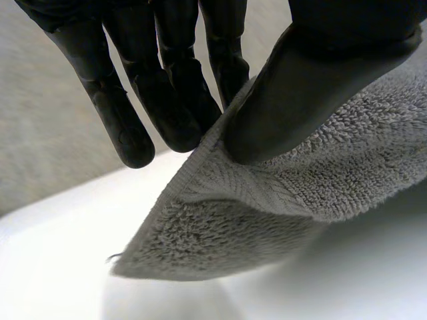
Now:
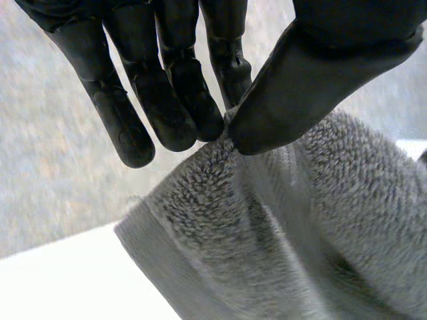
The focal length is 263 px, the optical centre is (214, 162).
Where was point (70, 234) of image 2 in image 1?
[108, 171]
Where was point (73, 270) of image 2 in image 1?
[117, 194]
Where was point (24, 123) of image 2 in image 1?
[57, 80]
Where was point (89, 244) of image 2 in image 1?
[125, 177]
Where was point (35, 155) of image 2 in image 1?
[70, 107]
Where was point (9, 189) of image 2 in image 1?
[55, 136]
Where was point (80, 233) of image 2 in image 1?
[116, 170]
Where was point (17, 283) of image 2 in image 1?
[78, 204]
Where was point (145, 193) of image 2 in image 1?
hidden
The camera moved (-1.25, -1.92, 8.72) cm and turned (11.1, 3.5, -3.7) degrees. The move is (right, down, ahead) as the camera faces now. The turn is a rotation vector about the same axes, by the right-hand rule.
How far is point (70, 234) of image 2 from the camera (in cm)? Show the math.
Same point in image 1: (108, 171)
Lens distortion: small
Without the rotation = (108, 171) rotated by (-11.1, -3.5, 3.7) degrees = (84, 216)
Shift in y = 216 − 234 = -18 px
Pixels from centre = 216 − 162 = 54 px
Depth = (focal length × move down − pixels from centre × move ahead) / shift = (263 × (-1.92) − 54 × 8.72) / (-18) = (-504.96 − 470.88) / (-18) = -975.84 / (-18) = 54.2 cm
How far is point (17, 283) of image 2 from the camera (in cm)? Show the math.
Same point in image 1: (78, 204)
Lens distortion: small
Without the rotation = (78, 204) rotated by (-11.1, -3.5, 3.7) degrees = (45, 251)
Shift in y = 251 − 283 = -32 px
Pixels from centre = 251 − 162 = 89 px
Depth = (focal length × move down − pixels from centre × move ahead) / shift = (263 × (-1.92) − 89 × 8.72) / (-32) = (-504.96 − 776.08) / (-32) = -1281.04 / (-32) = 40.0 cm
